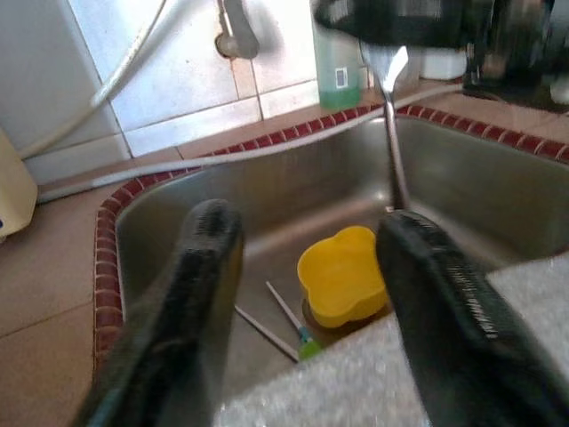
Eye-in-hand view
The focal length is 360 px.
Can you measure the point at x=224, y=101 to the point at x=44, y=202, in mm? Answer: About 260 mm
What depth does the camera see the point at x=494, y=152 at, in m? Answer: About 0.396 m
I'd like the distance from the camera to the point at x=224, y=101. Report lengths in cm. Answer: About 51.1 cm
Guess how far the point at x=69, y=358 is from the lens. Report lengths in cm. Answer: About 21.7 cm
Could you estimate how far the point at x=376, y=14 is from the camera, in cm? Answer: About 15.2 cm
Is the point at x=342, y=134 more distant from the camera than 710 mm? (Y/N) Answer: N
